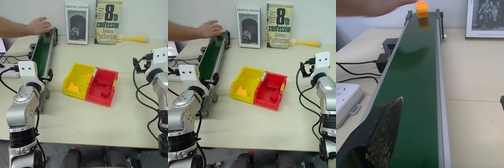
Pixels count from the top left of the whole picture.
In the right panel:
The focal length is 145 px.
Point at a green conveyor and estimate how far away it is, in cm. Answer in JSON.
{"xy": [413, 91], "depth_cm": 19.7}
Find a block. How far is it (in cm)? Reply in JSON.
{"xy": [421, 8], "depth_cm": 46.4}
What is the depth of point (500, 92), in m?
0.282
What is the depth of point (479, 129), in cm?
22.0
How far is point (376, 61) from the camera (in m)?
0.349
